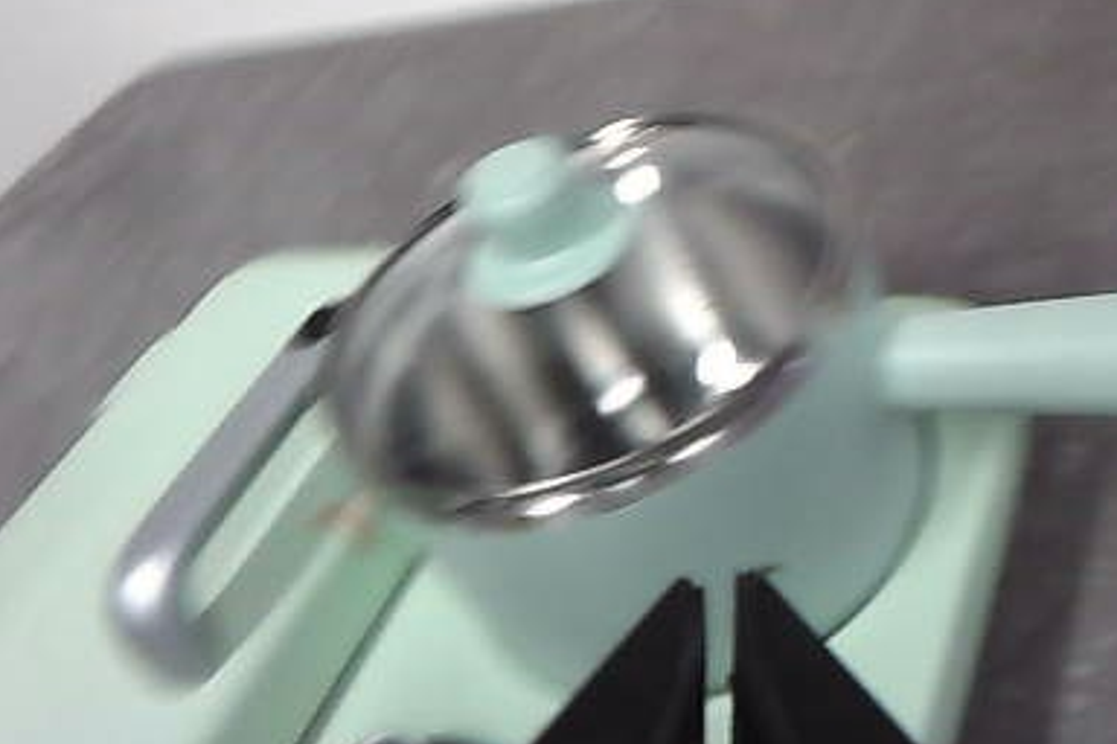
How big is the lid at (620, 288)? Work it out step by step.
Physical span ≈ 14.9 cm
Opposite edges: (356, 455), (816, 166)
Span in the image = sqrt((816 - 356)^2 + (455 - 166)^2) = 543 px
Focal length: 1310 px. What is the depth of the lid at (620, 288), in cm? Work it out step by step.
Depth = focal length * physical span / span in the image = 1310 * 14.9 / 543 = 35.9 cm
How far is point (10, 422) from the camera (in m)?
0.714
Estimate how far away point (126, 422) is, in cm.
50.1
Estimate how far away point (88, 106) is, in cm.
115.1
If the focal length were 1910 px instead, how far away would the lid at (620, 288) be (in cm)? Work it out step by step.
Depth = focal length * physical span / span in the image = 1910 * 14.9 / 543 = 52.4 cm
